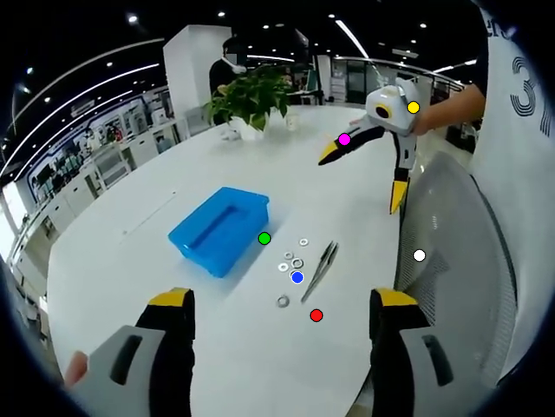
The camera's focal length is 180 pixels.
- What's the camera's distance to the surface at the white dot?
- 10 in
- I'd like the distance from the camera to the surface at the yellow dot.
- 7 in
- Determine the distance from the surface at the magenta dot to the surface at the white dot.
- 10 in
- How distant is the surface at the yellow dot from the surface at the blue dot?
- 12 in
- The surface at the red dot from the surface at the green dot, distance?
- 7 in
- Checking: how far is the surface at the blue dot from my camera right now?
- 10 in
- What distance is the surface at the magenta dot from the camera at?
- 12 in
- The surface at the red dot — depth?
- 8 in
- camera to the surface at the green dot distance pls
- 13 in
